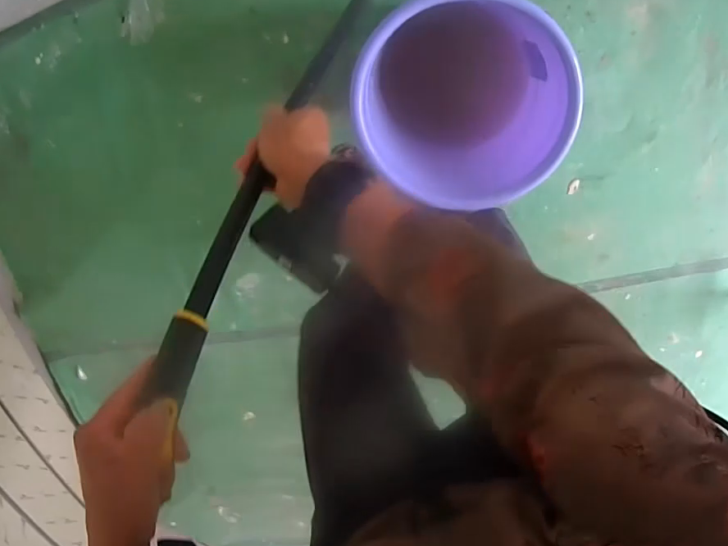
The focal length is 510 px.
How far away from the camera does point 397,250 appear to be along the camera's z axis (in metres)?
0.33

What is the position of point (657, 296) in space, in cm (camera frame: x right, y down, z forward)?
(75.5, 6.9, 115.1)

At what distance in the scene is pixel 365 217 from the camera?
0.35m

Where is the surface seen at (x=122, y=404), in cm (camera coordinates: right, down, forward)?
(-16.7, 8.9, 30.9)

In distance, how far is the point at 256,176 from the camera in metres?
0.43

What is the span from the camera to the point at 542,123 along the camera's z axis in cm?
75.7

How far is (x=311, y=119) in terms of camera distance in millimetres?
418

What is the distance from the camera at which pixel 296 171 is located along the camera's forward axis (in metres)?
0.39

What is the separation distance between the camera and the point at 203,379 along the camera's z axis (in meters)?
1.50

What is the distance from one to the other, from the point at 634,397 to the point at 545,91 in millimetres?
671

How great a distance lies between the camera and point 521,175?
2.608 ft

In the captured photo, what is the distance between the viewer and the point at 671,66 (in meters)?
0.86

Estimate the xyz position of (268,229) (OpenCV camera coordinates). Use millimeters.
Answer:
(-71, -31, 369)
